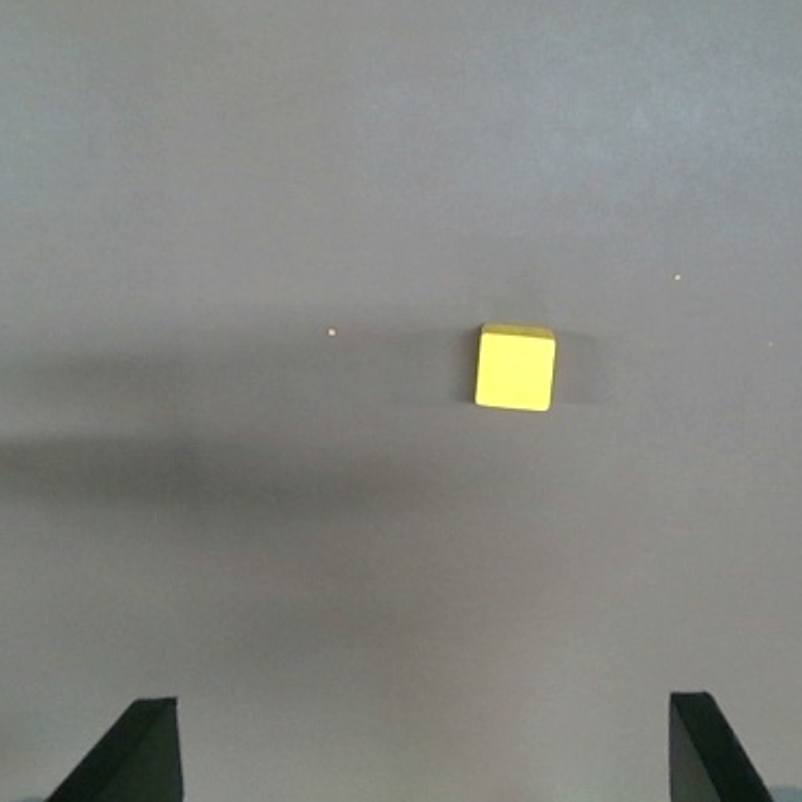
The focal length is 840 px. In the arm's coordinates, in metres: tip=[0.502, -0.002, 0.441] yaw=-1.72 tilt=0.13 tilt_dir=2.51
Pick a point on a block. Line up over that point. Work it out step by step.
Block: pixel (514, 351)
Going straight down, the gripper lands at: (492, 361)
Offset right in the picture ≈ 0.015 m
Offset up in the picture ≈ 0.007 m
Picture right, in the arm's axes = (cos(yaw), sin(yaw)) = (cos(-1.72), sin(-1.72)) = (-0.149, -0.989)
Picture up, in the arm's axes = (-sin(yaw), cos(yaw)) = (0.989, -0.149)
Move = offset right × picture right + offset up × picture up = 0.015 × (-0.149, -0.989) + 0.007 × (0.989, -0.149) = (0.005, -0.016) m
Target = tip + move = (0.502, -0.002) + (0.005, -0.016) = (0.507, -0.018) m
Distance to move = √(0.005² + (-0.016)²) = 0.017 m
Lined up to begin with (within 0.02 m)? 0.017 < 0.02, so yes
